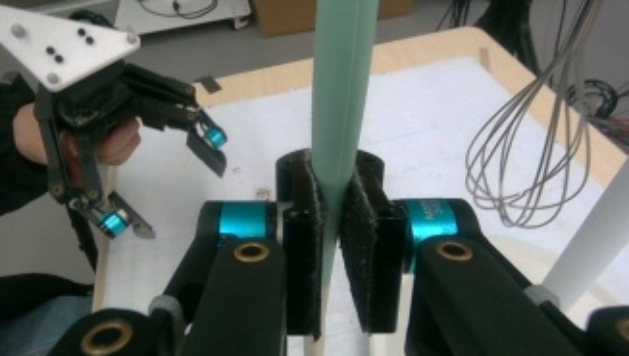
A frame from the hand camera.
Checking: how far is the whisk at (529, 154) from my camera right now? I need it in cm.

about 48 centimetres

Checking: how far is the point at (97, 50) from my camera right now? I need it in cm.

about 24 centimetres

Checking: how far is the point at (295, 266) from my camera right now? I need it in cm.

about 8 centimetres

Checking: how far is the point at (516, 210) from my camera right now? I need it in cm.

about 43 centimetres

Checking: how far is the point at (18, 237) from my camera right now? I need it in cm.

about 126 centimetres

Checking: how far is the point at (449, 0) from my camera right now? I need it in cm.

about 207 centimetres

